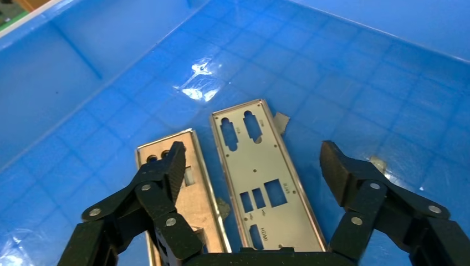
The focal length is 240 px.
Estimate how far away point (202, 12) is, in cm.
26.6
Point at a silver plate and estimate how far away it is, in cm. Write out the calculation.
Position in the image: (256, 163)
Edges: (230, 193), (295, 173)
Apparent size = √((295 − 230)² + (193 − 173)²) = 68 px
Real size ≈ 4.7 cm
Depth = focal length × real size ÷ apparent size = 240 × 4.7 ÷ 68 = 16.6 cm
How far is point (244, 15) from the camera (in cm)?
25.6
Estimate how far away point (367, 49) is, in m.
0.21
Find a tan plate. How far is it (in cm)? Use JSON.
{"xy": [196, 204], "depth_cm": 15.9}
